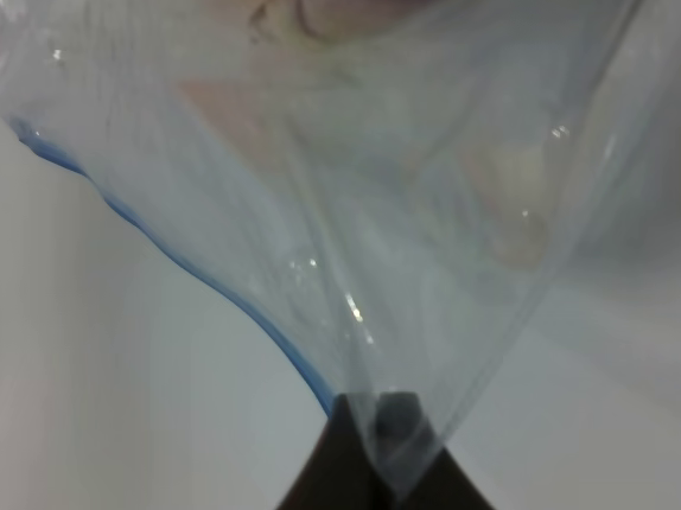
Question: Range to point (540, 276) (inches)?
Answer: 6.6 inches

Question: Estimate the true distance between point (580, 196) and point (659, 235). (Unit: inches)
Answer: 0.9 inches

Question: how far is point (510, 371) from point (447, 349) in real life
(Unit: inches)
Answer: 0.8 inches

Question: How far into the scene is point (635, 187), counting from the camera (inches)?
Answer: 5.9 inches

Question: distance point (635, 187) and point (524, 473)
(Unit: inches)
Answer: 2.7 inches

Question: camera distance: point (447, 349) less than point (659, 235)?
Answer: No

